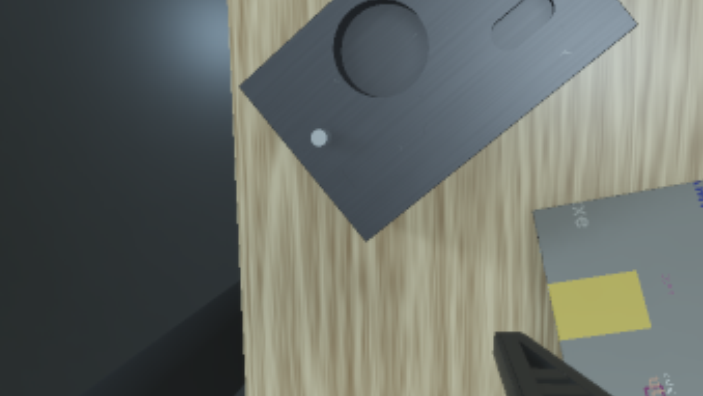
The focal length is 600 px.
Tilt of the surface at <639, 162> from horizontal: 0 degrees
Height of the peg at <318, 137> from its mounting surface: 0.8 cm
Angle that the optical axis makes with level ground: 75 degrees
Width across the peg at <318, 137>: 0.7 cm
